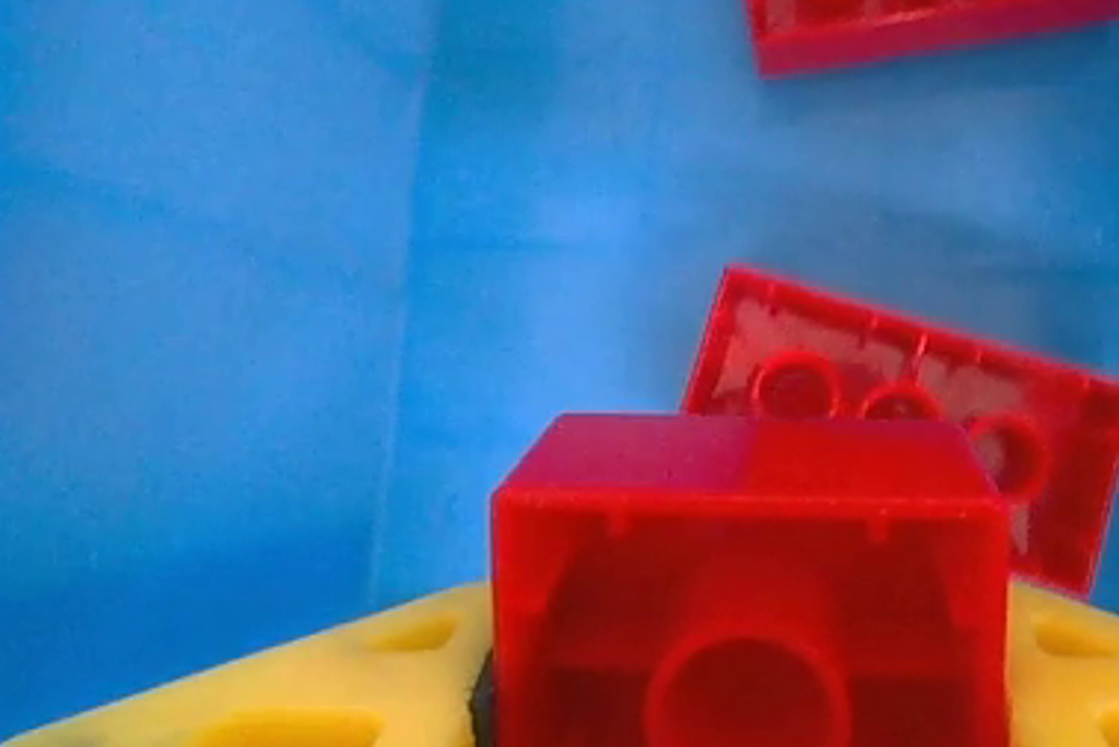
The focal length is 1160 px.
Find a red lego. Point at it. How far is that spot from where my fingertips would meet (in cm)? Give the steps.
Where the fingertips would meet: at (742, 647), depth ≈ 9.3 cm
Red lego: at (754, 609), depth ≈ 7.0 cm
Forward = object depth − fingertip depth = 7.0 − 9.3 = -2.3 cm
Right of the fingertips ≈ 0.0 cm
Down from the fingertips ≈ -1.1 cm
Straight-line distance = √(forward² + right² + down²) = √((-2.3)² + 0.0² + (-1.1)²) = 2.5 cm
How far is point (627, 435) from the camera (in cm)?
8.8
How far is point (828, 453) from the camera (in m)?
0.084
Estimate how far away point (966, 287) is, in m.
0.195
